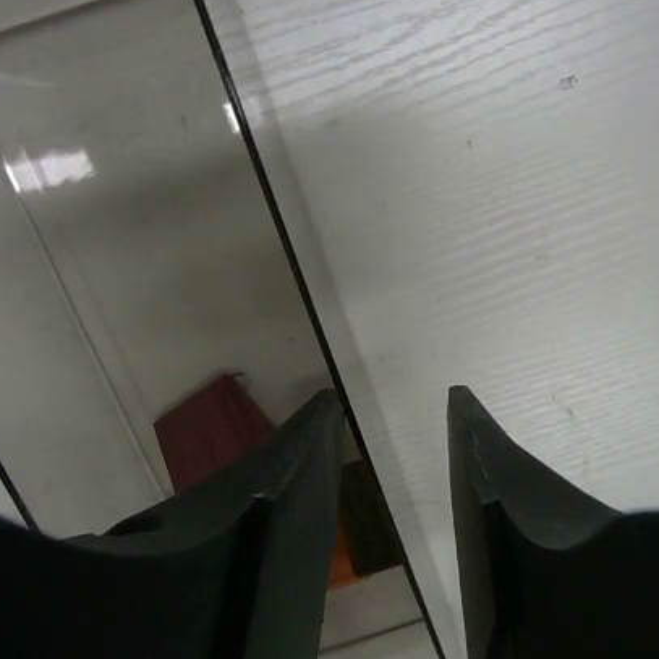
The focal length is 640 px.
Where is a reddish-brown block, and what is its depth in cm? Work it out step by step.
Pixel: (209, 425)
Edges: (165, 459), (252, 399)
Size in the image = sqrt((252 - 165)^2 + (459 - 399)^2) = 106 px
Physical size: about 3.3 cm
Distance = focal length * physical size / size in the image = 640 * 3.3 / 106 = 19.9 cm
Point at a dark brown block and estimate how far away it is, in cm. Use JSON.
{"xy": [369, 509], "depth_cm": 21.5}
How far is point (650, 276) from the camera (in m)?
0.203
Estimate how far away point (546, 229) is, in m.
0.196
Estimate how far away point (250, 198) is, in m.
0.183
